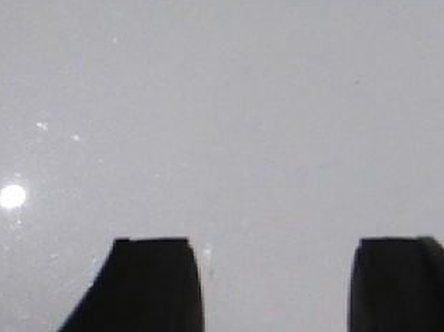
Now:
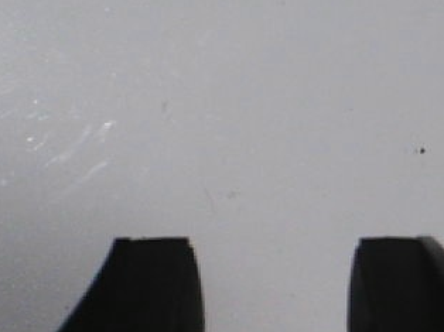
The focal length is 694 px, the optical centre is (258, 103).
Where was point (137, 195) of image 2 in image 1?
out of view
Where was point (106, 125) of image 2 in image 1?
hidden
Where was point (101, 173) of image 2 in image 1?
out of view
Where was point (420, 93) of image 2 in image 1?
out of view
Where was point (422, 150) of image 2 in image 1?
out of view
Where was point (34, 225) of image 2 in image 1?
out of view
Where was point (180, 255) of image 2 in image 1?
on the gripper
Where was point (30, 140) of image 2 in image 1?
hidden
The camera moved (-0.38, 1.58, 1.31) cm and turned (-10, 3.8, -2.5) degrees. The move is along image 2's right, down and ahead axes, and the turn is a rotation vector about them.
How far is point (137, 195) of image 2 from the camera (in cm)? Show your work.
In image 1: out of view, so can't triangulate
Estimated depth: about 35.9 cm
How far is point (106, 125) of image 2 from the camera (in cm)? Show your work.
In image 1: hidden, so can't triangulate
Estimated depth: about 37.3 cm
